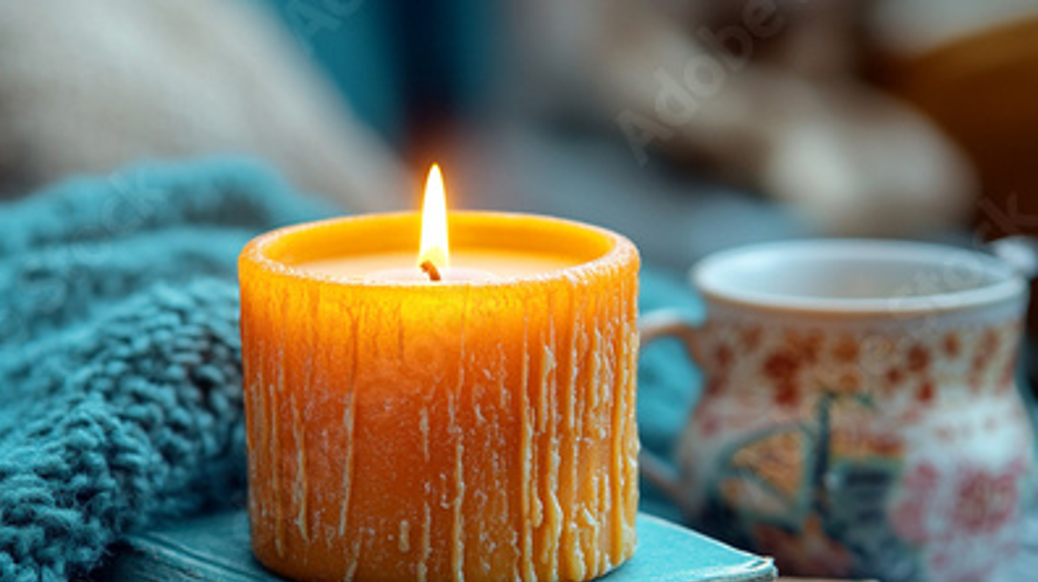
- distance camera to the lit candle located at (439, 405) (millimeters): 493
